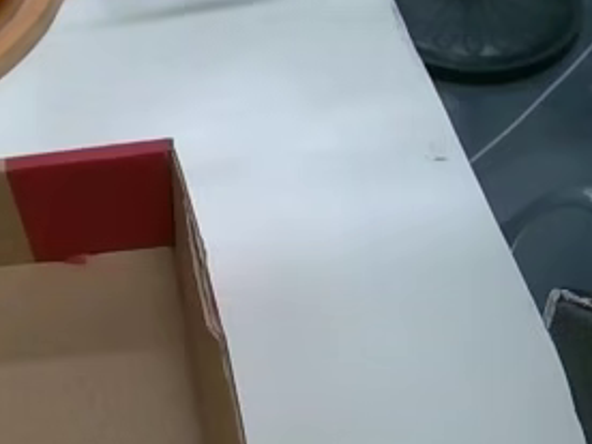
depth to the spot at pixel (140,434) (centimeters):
25
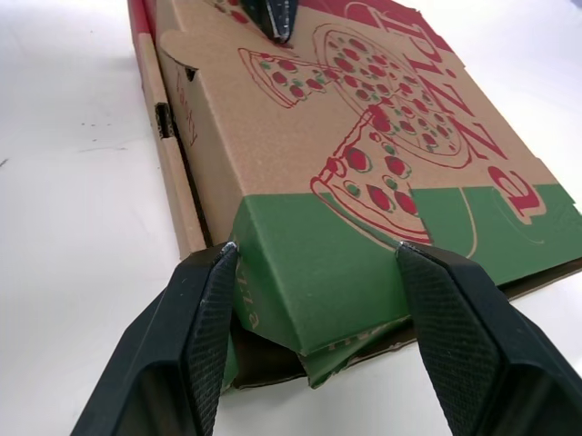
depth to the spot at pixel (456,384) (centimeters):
7
